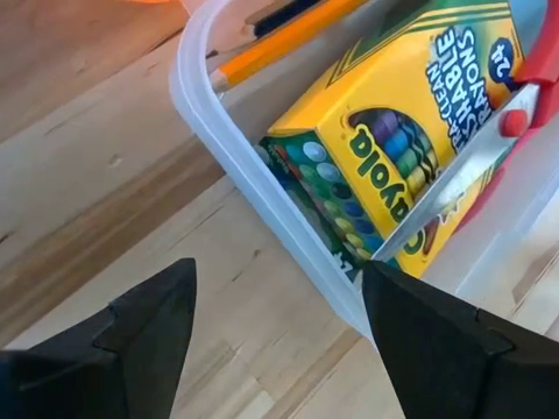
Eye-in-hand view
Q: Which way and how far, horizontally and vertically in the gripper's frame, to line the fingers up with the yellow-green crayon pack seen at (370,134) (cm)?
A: 2.7 right / 3.8 up
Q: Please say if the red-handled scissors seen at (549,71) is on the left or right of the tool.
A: right
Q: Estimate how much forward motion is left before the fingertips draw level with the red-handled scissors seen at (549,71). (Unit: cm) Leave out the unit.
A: 5.9
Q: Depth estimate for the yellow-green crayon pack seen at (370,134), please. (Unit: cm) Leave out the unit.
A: 11.8
